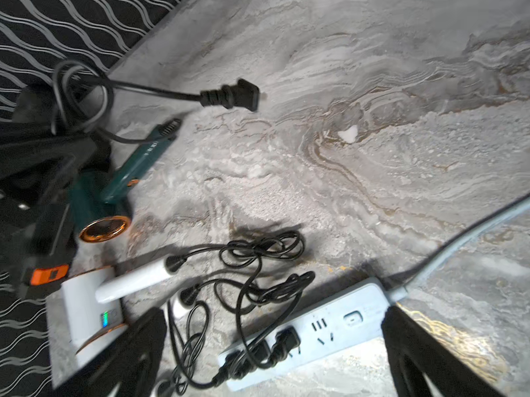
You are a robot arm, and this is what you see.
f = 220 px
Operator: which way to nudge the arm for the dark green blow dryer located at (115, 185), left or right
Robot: left
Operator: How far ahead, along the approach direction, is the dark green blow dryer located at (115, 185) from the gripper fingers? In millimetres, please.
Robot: 287
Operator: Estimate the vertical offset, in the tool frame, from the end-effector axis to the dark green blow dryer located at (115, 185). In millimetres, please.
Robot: down: 72
